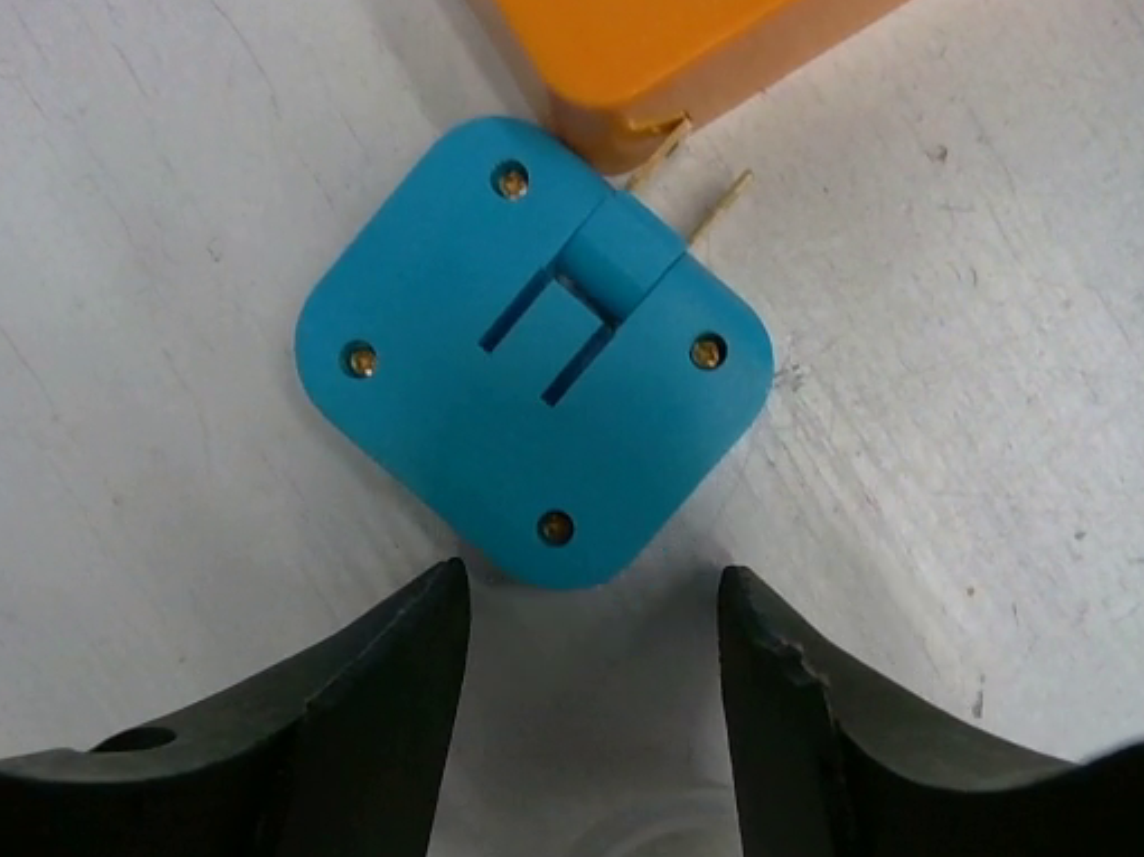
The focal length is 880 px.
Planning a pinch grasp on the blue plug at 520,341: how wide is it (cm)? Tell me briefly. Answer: Close to 6.3 centimetres.
